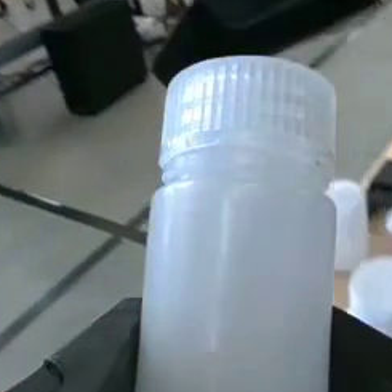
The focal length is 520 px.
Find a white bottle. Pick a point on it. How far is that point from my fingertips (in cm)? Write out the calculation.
Where the fingertips would meet: at (232, 325), depth ≈ 11.0 cm
White bottle: at (240, 254), depth ≈ 8.4 cm
Ahead = object depth - fingertip depth = 8.4 - 11.0 = -2.6 cm
Right of the fingertips ≈ -0.1 cm
Down from the fingertips ≈ -1.6 cm
Straight-line distance = √(ahead² + right² + down²) = √((-2.6)² + (-0.1)² + (-1.6)²) = 3.1 cm
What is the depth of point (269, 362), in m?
0.082
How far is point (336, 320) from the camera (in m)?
0.093
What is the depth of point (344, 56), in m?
3.212
